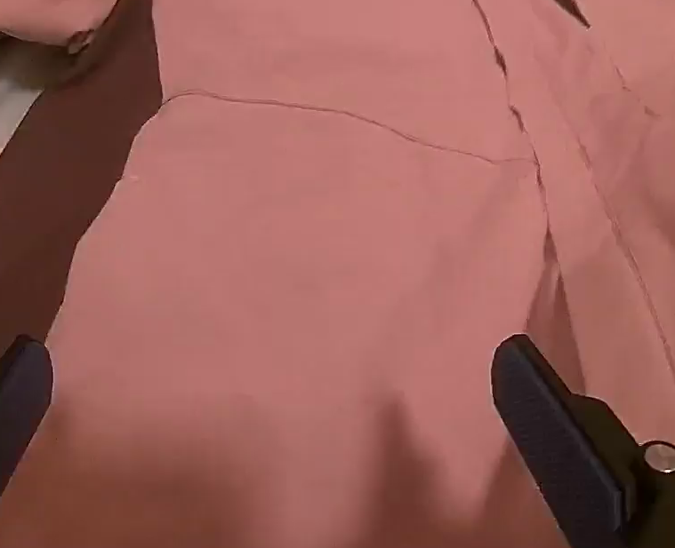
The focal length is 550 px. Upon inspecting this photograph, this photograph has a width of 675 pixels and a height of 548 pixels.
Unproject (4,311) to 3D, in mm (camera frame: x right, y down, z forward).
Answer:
(-135, 20, 194)

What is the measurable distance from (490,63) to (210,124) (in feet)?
0.49

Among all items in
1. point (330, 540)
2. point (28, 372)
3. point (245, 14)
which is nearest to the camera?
point (28, 372)

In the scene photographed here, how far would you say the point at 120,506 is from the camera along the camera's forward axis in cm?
16.5

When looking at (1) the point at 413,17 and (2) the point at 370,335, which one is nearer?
(2) the point at 370,335

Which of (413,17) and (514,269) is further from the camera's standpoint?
(413,17)

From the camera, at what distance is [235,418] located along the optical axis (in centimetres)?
17.9

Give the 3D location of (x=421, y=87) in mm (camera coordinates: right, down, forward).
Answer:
(42, -89, 252)

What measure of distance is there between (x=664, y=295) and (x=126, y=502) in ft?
0.74

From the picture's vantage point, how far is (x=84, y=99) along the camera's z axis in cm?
24.2

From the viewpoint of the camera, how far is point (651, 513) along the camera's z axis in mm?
64

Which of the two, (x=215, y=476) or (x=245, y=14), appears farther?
(x=245, y=14)

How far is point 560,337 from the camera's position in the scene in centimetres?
20.1

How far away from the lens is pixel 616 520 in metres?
0.07

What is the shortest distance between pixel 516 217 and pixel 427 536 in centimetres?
13.2

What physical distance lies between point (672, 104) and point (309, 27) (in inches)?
8.26

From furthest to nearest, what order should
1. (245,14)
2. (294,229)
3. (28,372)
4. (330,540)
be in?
(245,14) > (294,229) > (330,540) > (28,372)

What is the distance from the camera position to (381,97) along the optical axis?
24.7 cm

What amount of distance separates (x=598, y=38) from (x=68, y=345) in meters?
0.32

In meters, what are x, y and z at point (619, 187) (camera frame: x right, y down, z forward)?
(0.135, -0.035, 0.234)

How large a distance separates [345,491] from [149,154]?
0.524ft

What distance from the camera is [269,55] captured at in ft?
0.83

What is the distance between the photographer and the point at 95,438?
0.568 feet
